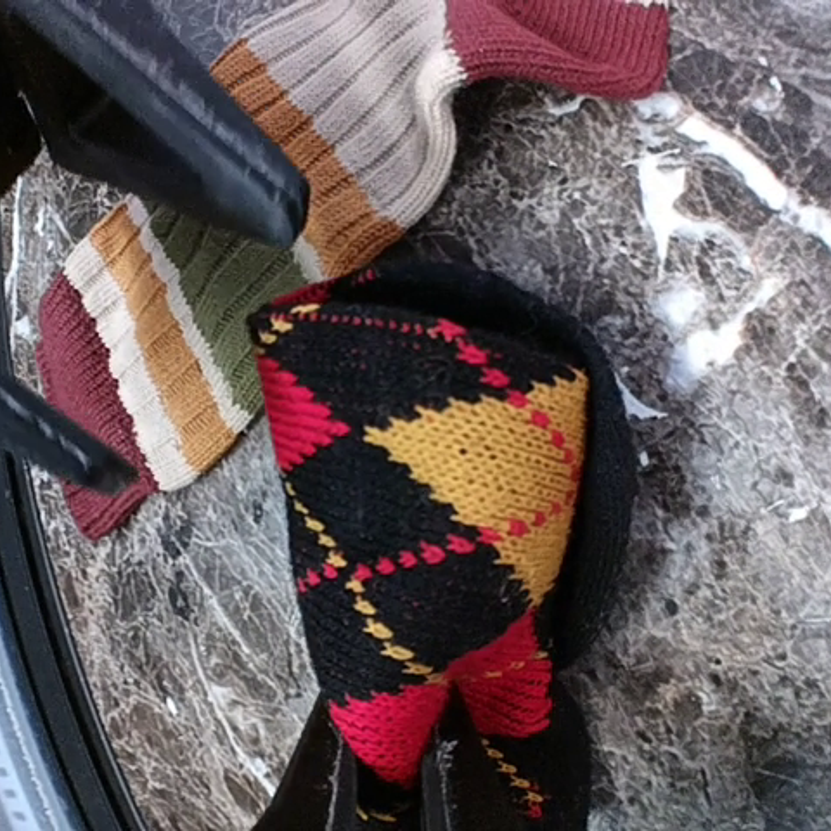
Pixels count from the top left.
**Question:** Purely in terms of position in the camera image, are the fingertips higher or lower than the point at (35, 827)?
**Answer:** higher

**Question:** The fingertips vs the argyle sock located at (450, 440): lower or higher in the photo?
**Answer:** lower

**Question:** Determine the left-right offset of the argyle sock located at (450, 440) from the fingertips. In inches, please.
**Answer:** 0.3 inches right

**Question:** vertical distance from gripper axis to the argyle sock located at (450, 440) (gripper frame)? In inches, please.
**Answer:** 2.2 inches up

